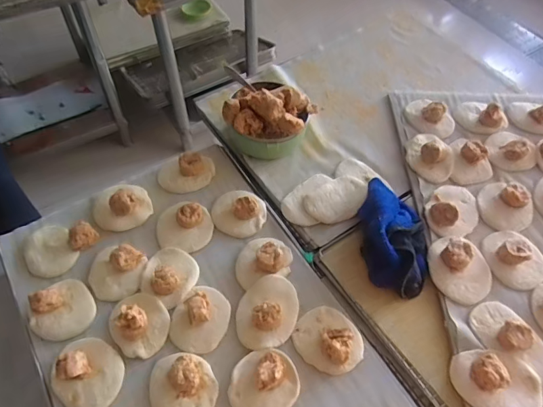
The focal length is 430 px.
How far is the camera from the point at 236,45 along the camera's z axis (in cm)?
204.3

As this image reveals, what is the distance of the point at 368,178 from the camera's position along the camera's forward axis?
740 millimetres

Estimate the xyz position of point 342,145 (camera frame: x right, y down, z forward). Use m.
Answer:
(0.132, -0.110, 0.799)

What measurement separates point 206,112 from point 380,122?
13.30 inches

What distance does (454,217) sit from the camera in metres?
0.671

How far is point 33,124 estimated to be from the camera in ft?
5.638

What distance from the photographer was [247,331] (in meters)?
0.600

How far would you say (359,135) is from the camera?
81.5 centimetres

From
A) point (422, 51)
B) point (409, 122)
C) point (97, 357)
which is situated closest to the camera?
point (97, 357)

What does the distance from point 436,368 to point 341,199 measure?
0.285 m

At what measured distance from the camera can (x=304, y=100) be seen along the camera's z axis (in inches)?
29.29

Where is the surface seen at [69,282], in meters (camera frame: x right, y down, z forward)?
(-0.296, 0.115, 0.625)

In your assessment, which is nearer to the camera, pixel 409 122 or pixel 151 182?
pixel 151 182

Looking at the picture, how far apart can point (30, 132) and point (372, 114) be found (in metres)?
1.426

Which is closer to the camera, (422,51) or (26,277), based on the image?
(26,277)

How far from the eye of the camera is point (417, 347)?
1.913 feet

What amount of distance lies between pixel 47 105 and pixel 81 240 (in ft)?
4.392

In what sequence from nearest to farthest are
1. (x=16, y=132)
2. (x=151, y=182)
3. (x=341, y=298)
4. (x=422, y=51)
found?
(x=341, y=298) → (x=151, y=182) → (x=422, y=51) → (x=16, y=132)

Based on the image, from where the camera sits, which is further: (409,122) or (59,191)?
(59,191)

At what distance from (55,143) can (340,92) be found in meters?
1.335

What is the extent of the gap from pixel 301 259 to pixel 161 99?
1.125 metres

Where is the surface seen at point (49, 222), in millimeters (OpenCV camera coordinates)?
(-350, 30, 675)

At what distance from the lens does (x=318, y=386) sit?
569mm
